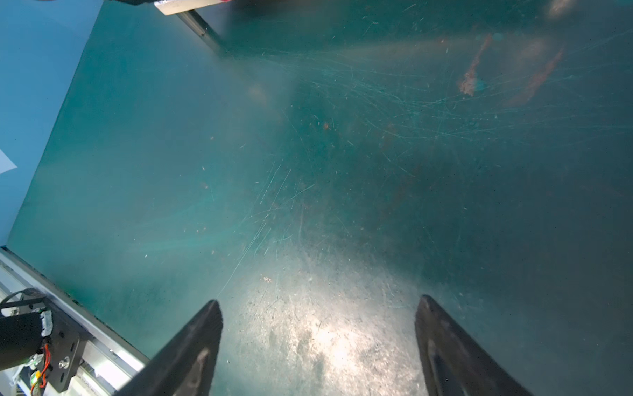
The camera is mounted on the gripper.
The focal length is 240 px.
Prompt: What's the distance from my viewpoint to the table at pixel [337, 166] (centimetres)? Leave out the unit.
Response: 23.8

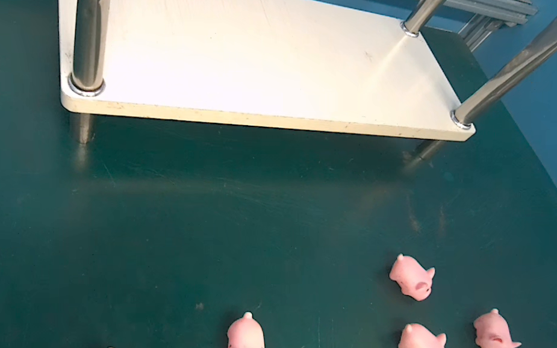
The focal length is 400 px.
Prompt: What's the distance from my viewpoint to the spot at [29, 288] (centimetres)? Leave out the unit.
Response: 28.1

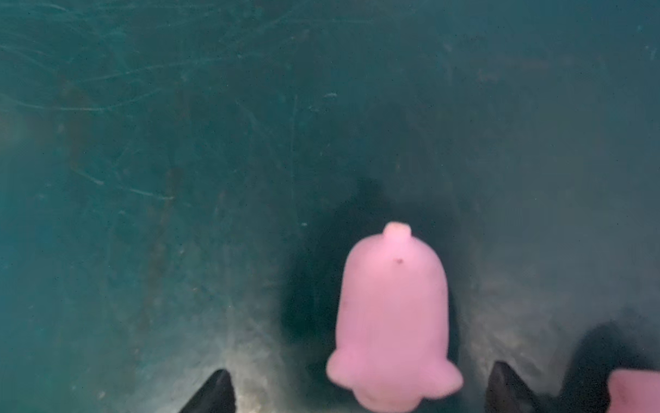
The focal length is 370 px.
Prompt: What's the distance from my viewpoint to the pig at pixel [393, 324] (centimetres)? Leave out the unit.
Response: 9.3

